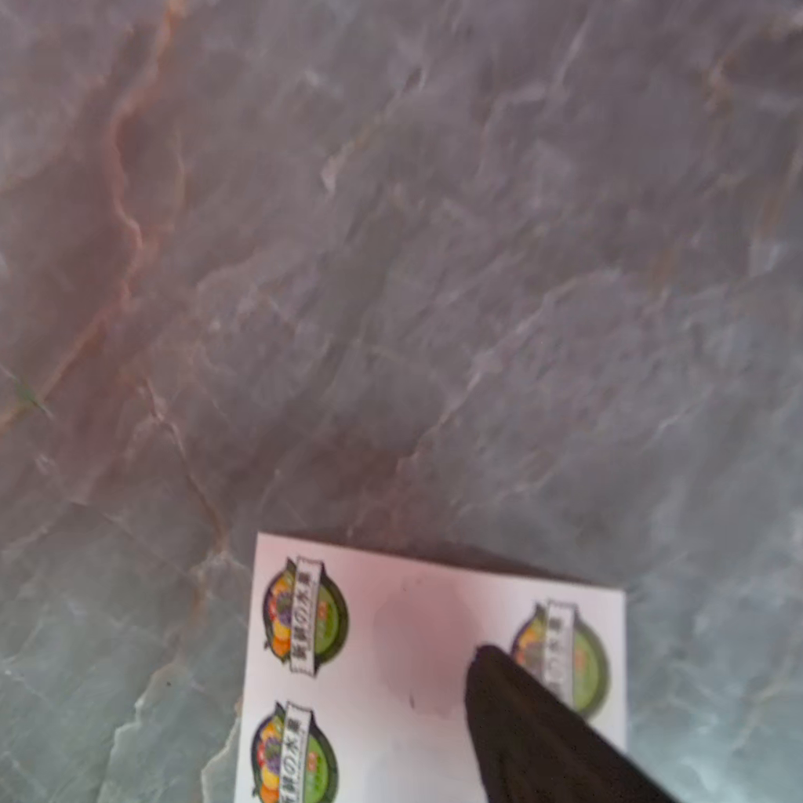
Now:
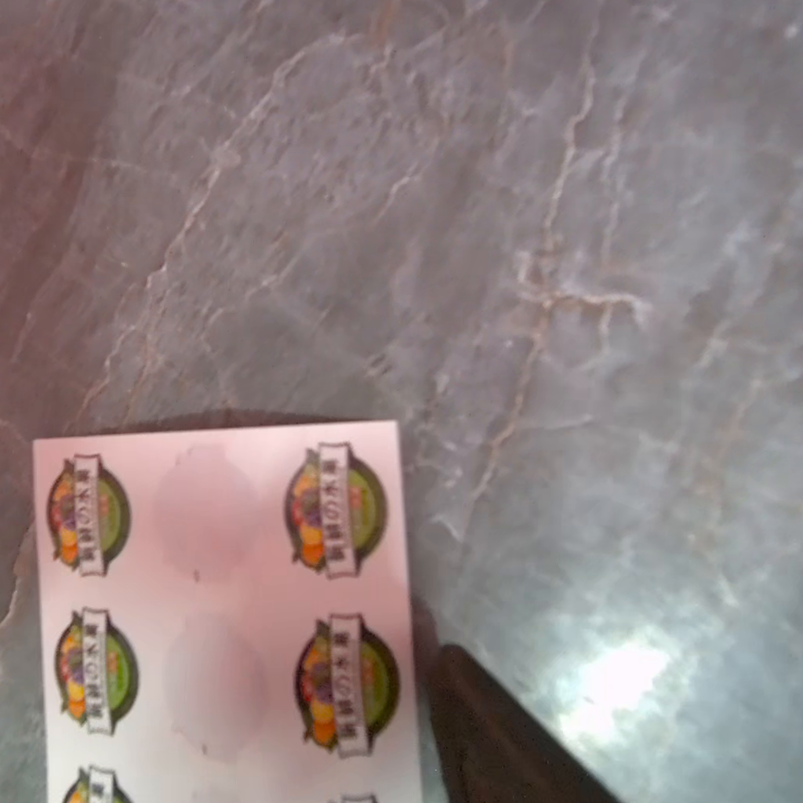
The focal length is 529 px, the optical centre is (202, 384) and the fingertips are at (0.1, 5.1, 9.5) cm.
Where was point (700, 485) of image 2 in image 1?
out of view
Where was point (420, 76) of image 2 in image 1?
[697, 324]
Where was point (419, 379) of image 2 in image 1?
[676, 616]
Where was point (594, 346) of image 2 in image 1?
out of view
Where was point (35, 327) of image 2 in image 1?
[282, 484]
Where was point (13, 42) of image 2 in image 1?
[290, 227]
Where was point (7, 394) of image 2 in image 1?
[247, 540]
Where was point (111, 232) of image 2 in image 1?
[366, 412]
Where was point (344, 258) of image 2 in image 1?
[603, 481]
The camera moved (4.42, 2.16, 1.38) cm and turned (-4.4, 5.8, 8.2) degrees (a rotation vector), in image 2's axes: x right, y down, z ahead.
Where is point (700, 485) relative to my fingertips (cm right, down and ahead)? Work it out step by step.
In image 1: out of view, so can't triangulate
Depth by eye ≈ 9.0 cm
Right of the camera = (x - centre x) × depth / focal length = (700 - 202) × 9.0 / 529 = 8.5 cm
Down from the camera = (y - centre y) × depth / focal length = (485 - 384) × 9.0 / 529 = 1.7 cm
From the fingertips = (right, down, depth) - fingertips = (8.5, 1.7, 9.0) - (0.1, 5.1, 9.5) = (8.4, -3.4, -0.5) cm
Would the fingertips close on that exact spot? no
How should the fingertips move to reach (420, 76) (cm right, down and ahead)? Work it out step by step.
In image 1: (697, 324)
Lens distortion: small
Without the rotation = (697, 324) rotated by (4.4, -5.8, -8.2) degrees = (597, 227)
Shift in x = 597 - 420 = 177 px
Pixels from centre = 597 - 202 = 395 px
Depth = (focal length × move right - pixels from centre × move ahead) / shift = (529 × 4.42 - 395 × 1.38) / 177 = (2338.18 - 545.1) / 177 = 1793.08 / 177 = 10.1 cm
Right of the camera ≈ 4.2 cm
Down from the camera ≈ -5.4 cm
From the fingertips = (right, down, depth) - fingertips = (4.2, -5.4, 10.1) - (0.1, 5.1, 9.5) = (4.1, -10.5, 0.6) cm
Would the fingertips close on that exact spot? no
